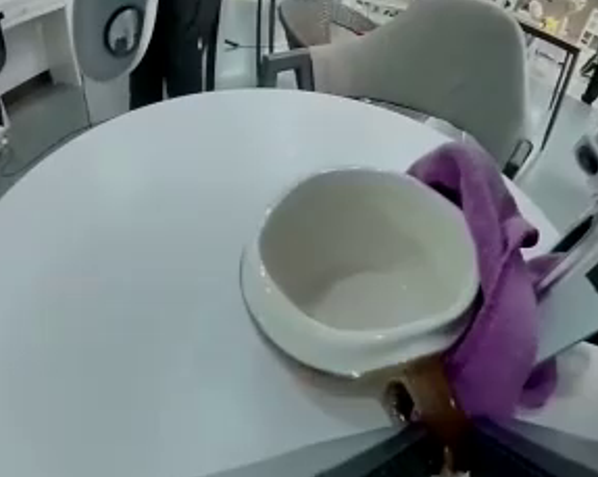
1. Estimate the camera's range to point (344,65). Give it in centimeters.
65.4 centimeters.
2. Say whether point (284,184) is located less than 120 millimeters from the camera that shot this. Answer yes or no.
No.
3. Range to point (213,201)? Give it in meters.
0.241 meters.
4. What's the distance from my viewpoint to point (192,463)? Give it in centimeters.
13.1 centimeters.
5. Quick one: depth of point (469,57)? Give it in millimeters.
552 millimeters.
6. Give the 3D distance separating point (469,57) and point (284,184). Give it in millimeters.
572 millimeters.
